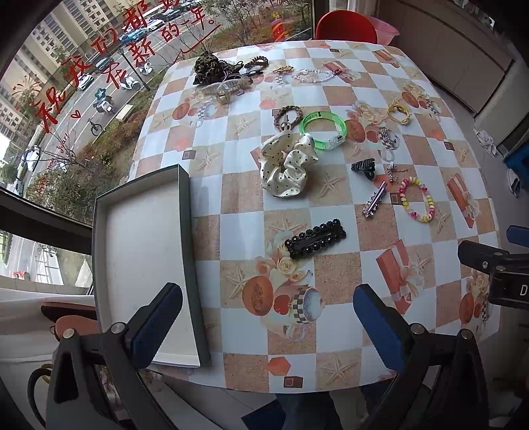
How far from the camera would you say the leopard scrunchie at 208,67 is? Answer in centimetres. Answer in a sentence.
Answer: The leopard scrunchie at 208,67 sits 35.9cm from the camera.
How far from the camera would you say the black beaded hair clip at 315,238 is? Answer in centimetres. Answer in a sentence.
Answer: The black beaded hair clip at 315,238 sits 26.5cm from the camera.
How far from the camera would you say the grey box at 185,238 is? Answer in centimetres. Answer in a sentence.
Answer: The grey box at 185,238 sits 26.7cm from the camera.
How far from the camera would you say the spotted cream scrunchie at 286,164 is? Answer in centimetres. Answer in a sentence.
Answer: The spotted cream scrunchie at 286,164 sits 26.8cm from the camera.
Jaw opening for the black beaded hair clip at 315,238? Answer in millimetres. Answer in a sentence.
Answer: Measured across, the black beaded hair clip at 315,238 comes to 31mm.
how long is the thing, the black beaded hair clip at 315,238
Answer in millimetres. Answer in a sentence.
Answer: The maximum extent of the black beaded hair clip at 315,238 is roughly 82mm.
